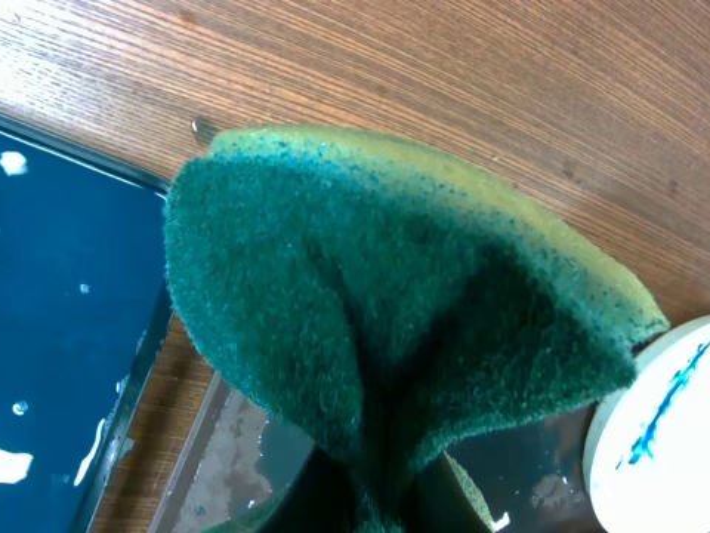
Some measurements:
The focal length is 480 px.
1. Which one is less deep in the scene, the blue tray at pixel column 9, row 298 or the streaked plate at pixel column 704, row 400?
The blue tray is the nearer one.
2. Depth of the folded sponge at pixel column 394, row 313 from the viewer? Answer in millimetres.
73 millimeters, roughly.
3. What's the camera depth reading for the surface at column 3, row 157? Answer in millimetres.
201 millimeters.
4. What depth does the camera see the surface at column 133, row 40 at? Answer in millimetres.
Somewhere near 208 millimeters.
5. Measured from the camera, is the surface at column 142, row 123 farther than the surface at column 360, row 407?
yes
6. I'd like to know the distance between the surface at column 28, row 446 and the folded sponge at pixel column 394, row 313. Answer in millimetres.
They're about 228 millimeters apart.
7. Is the surface at column 515, row 80 further away from the camera than the surface at column 0, row 270?
yes
